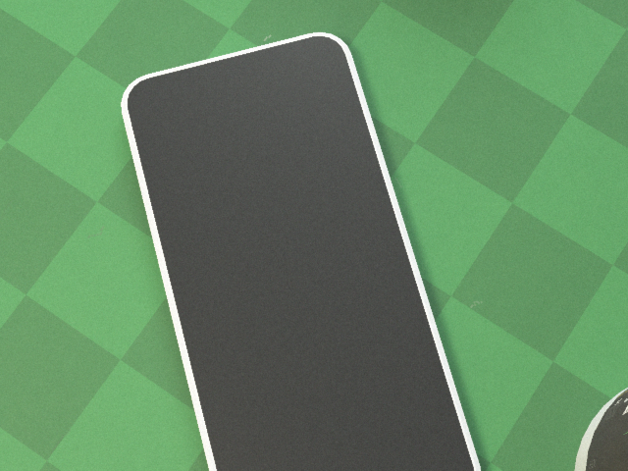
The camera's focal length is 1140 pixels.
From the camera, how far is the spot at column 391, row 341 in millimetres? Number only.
324
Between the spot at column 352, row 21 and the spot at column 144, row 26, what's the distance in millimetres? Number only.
66
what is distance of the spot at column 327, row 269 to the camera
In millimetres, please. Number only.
330
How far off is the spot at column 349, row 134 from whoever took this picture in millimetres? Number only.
342
